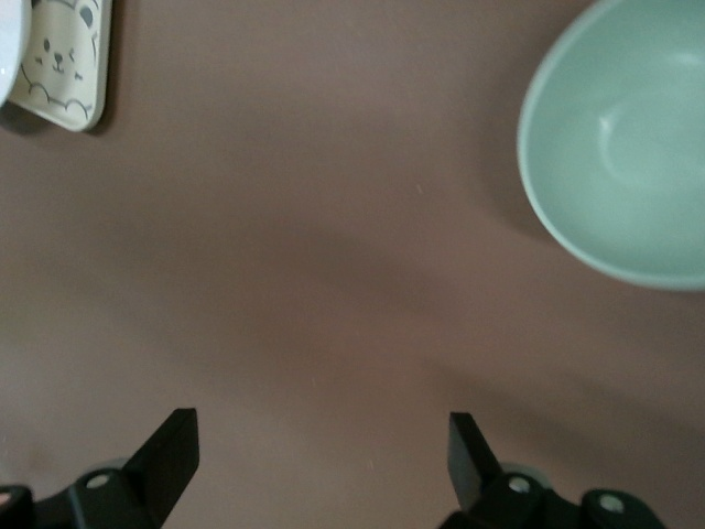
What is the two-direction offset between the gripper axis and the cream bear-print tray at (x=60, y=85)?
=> left by 25.4 centimetres, up by 19.7 centimetres
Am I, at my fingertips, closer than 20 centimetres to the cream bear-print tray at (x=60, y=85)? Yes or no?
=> no
